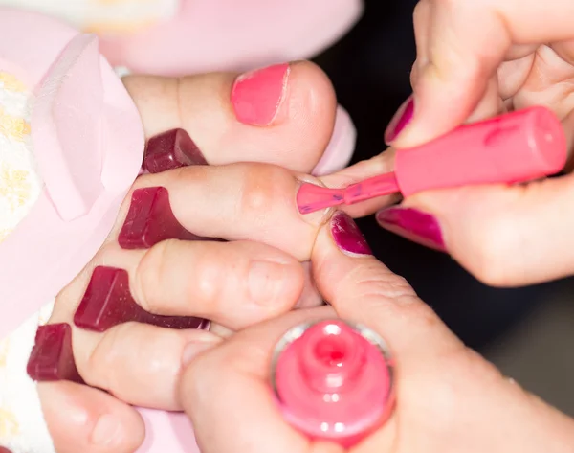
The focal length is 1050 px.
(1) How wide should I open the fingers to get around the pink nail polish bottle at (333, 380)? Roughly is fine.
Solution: approximately 3 cm
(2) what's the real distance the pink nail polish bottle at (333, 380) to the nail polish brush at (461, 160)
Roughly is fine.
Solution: approximately 5 cm
